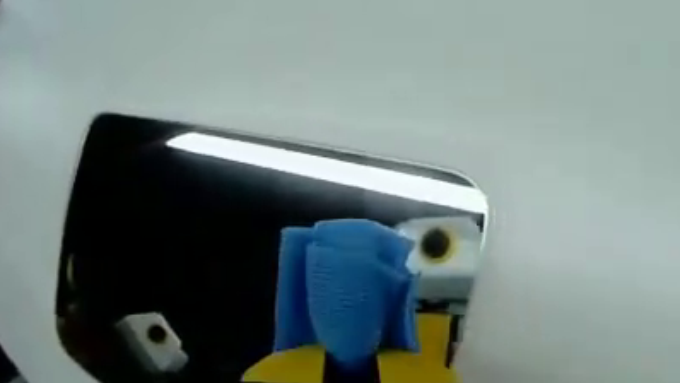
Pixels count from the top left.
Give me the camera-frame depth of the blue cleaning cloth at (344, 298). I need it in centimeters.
10.1cm

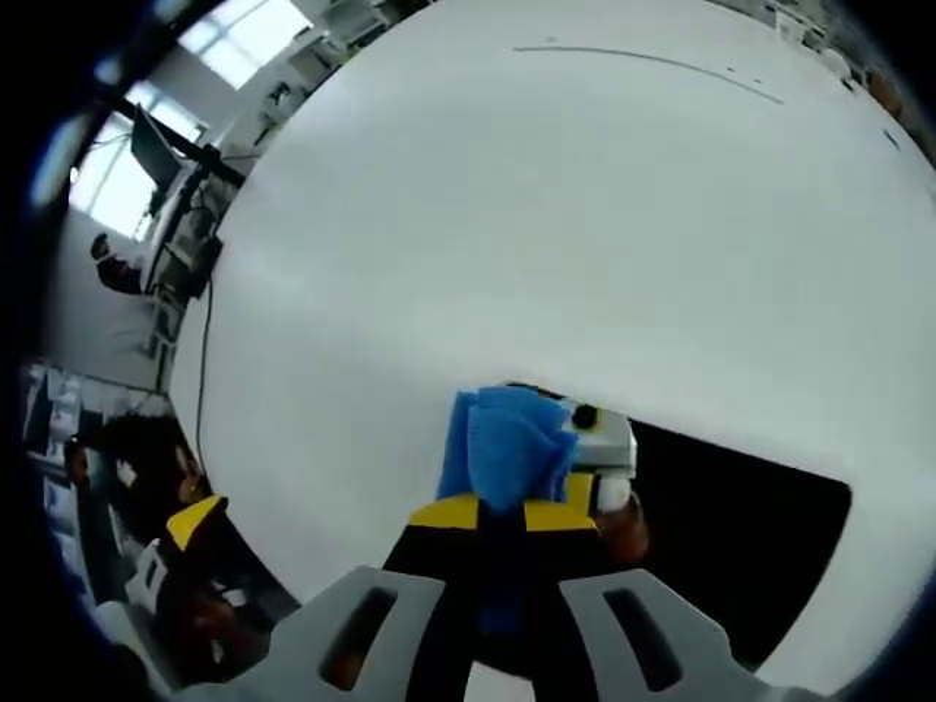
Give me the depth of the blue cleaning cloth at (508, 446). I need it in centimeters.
10.2cm

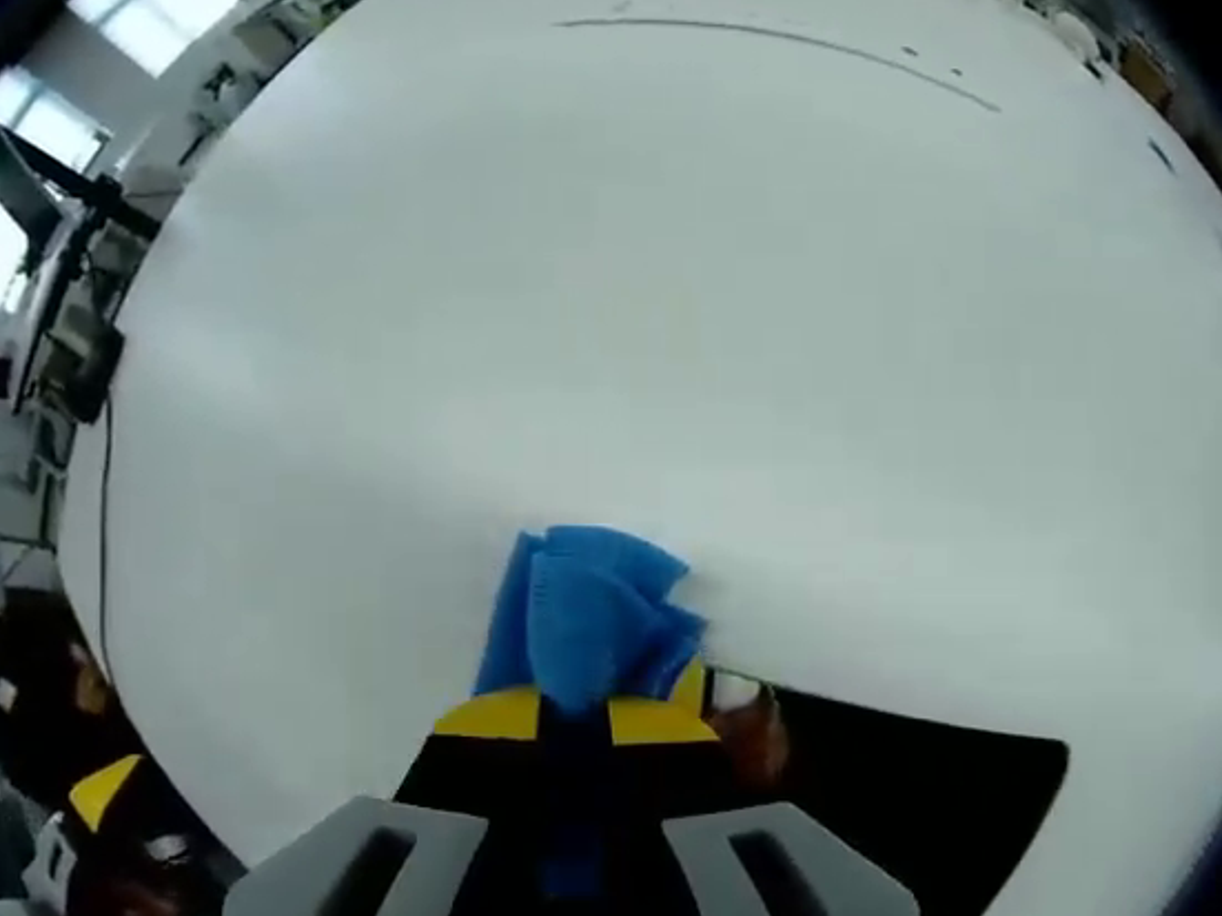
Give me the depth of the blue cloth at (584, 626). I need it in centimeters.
10.2cm

